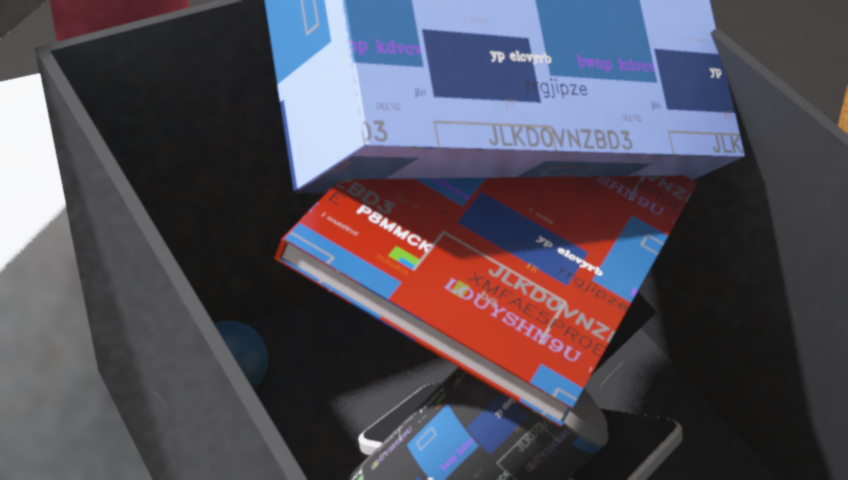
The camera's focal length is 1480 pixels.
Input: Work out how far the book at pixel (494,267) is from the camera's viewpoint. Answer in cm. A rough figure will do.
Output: 62
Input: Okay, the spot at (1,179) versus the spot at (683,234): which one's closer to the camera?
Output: spot at (683,234)
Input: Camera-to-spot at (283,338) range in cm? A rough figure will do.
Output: 86
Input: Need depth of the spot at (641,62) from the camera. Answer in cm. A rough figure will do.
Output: 68
